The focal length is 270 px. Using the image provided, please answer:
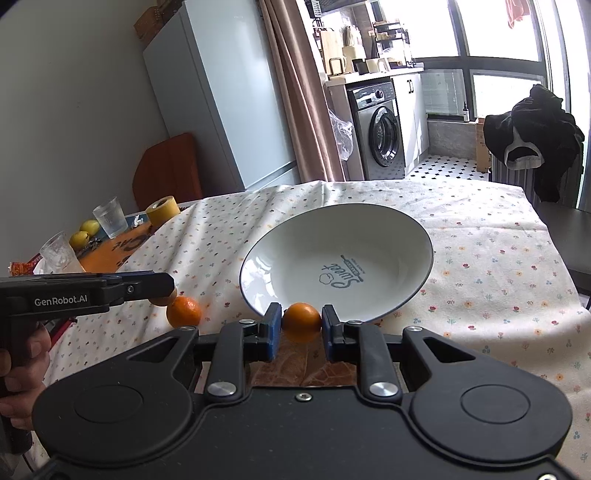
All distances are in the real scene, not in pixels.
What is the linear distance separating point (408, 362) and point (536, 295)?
0.240 meters

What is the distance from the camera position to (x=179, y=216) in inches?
22.85

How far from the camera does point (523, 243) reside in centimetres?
26.4

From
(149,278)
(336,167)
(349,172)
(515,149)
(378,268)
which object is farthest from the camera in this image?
(349,172)

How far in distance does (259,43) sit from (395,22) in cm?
187.7

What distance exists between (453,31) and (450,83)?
555 mm

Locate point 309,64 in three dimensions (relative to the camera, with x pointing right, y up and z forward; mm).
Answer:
(29, 848, 1106)

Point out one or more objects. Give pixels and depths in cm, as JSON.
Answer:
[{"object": "larger orange", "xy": [183, 311], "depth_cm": 28.1}]

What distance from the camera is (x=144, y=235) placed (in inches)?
23.34

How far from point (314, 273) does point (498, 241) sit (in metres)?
0.235

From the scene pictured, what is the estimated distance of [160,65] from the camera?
3.213 feet

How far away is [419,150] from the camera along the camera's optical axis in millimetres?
2302

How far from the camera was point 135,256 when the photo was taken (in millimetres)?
480

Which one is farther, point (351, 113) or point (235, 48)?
point (351, 113)

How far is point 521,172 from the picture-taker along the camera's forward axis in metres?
0.835

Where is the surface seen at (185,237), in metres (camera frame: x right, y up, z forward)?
(-0.214, 0.010, 0.471)

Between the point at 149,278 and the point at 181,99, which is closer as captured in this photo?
the point at 149,278

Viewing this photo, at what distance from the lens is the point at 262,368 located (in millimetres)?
210
